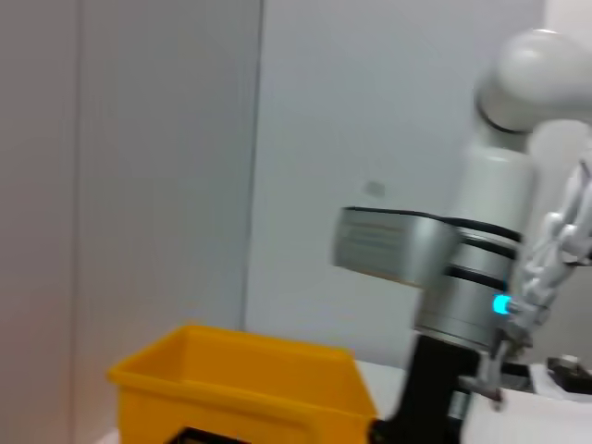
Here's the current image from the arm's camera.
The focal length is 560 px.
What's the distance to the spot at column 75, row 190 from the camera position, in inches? Approx. 20.2 in.
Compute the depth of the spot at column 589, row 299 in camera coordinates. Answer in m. Approx. 2.436 m.
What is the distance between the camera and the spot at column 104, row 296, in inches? Approx. 22.4 in.
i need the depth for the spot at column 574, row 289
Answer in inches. Approx. 96.6 in.
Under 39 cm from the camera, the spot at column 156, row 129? No.
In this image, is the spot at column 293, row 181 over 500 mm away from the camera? Yes.
